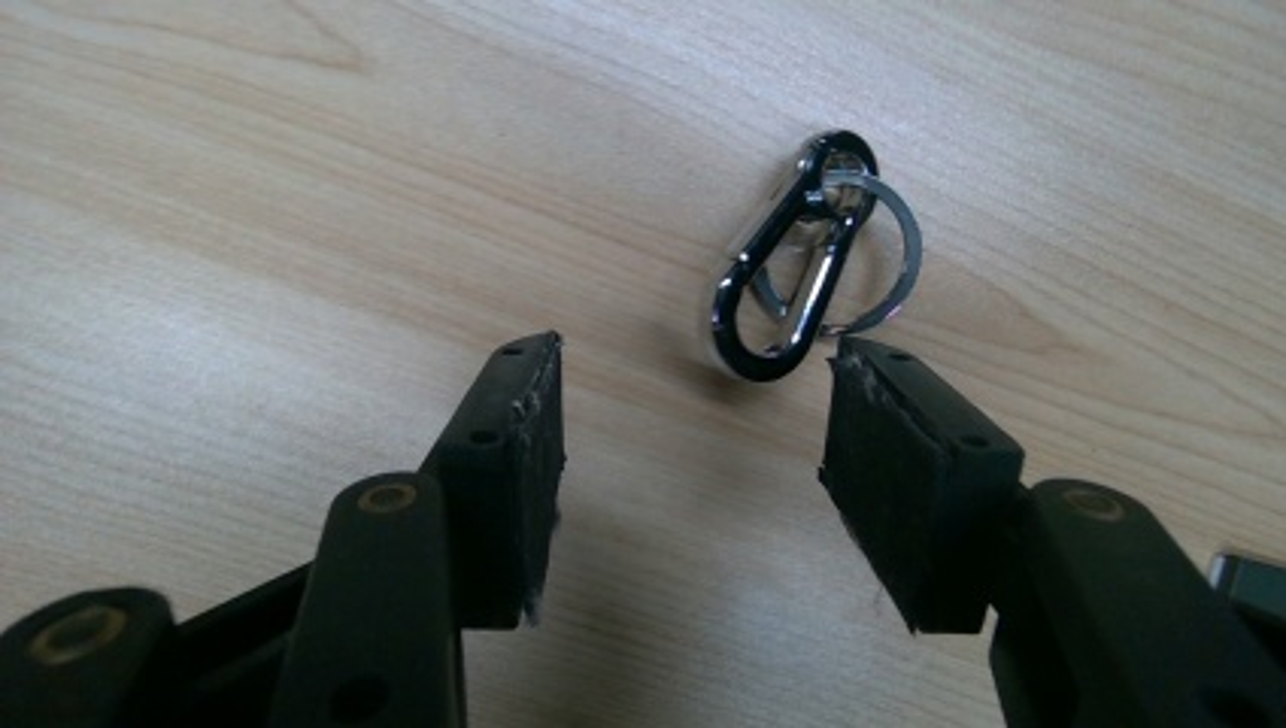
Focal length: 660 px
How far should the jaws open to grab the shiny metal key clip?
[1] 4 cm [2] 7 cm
[1]
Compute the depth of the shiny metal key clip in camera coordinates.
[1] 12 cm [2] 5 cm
[1]
